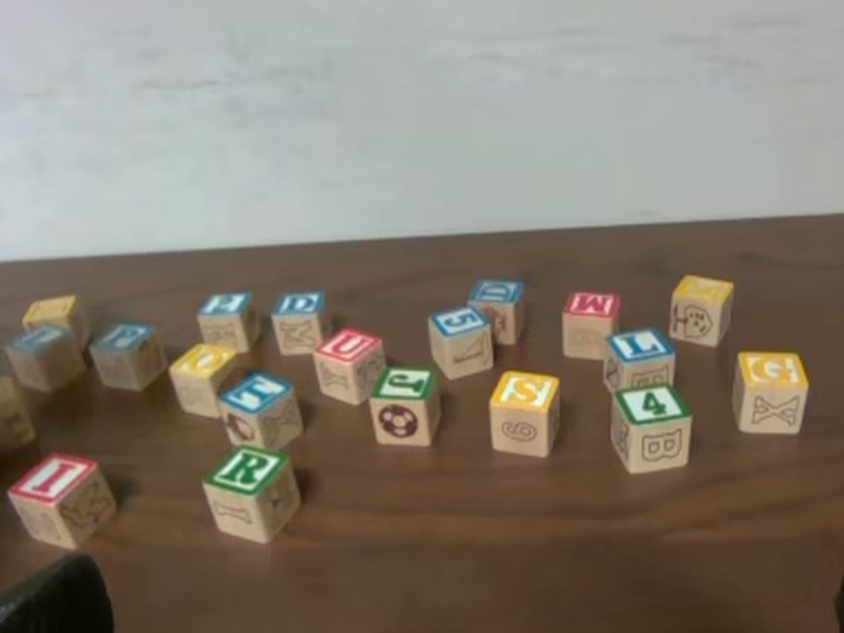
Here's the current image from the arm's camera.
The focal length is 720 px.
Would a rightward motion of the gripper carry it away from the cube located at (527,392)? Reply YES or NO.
NO
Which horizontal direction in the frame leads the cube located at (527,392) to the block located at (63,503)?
Left
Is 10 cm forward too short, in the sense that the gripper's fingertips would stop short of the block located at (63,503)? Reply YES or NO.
YES
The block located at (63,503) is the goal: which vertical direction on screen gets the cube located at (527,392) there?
Down
